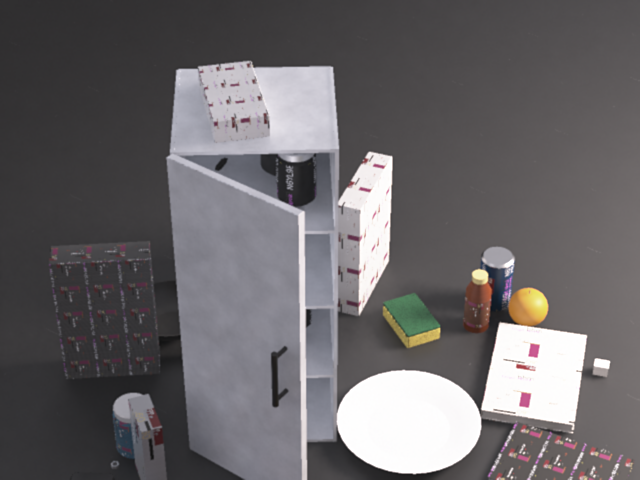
Is the gap between the camera and the plate @ <409, 422> smaller than 100 centimetres? Write 1 for yes and 0 for no. -> 0
What's the depth to the spot at pixel <130, 25>? I need it in centimetres. Don't use digits. -> three hundred eighty-nine centimetres
Tell me if the sponge @ <411, 320> is beyond 200 centimetres from the camera. Write 1 for yes and 0 for no. -> 1
